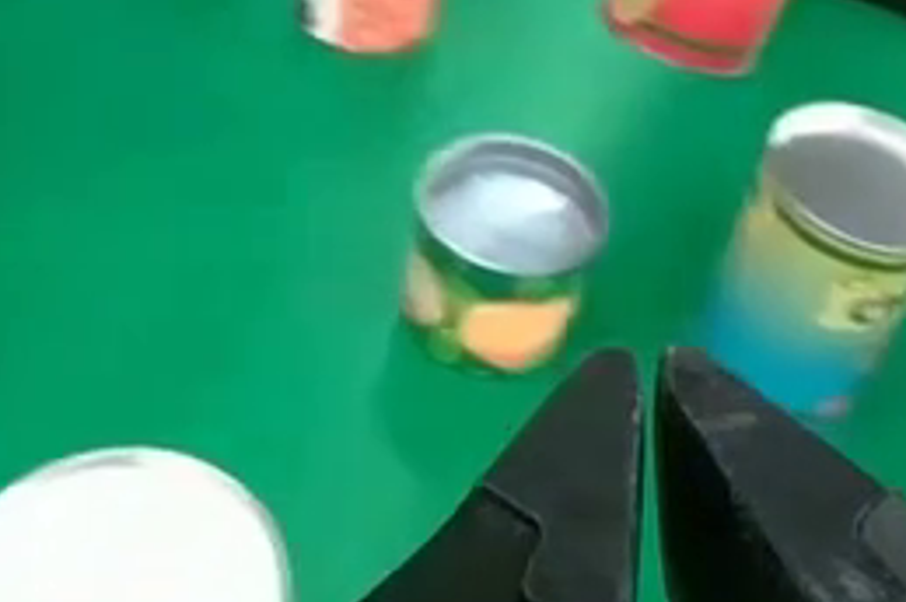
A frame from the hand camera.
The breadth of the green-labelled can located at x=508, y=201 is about 2.2 inches.
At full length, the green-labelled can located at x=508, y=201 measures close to 3.1 inches.
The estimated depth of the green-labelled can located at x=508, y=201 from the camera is 15.2 inches.
